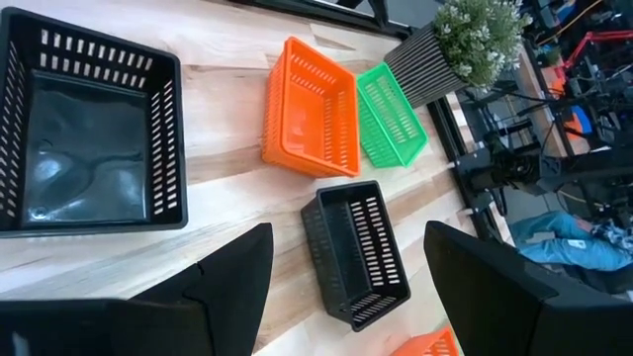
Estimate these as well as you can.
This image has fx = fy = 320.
lateral correction for the orange basket at (311, 125): Left.
lateral correction for the green basket at (392, 151): Right.
jaw tips to the green basket at (392, 151) forward along the gripper's axis: 0.376 meters.
the orange basket at (311, 125) depth: 0.452 meters.
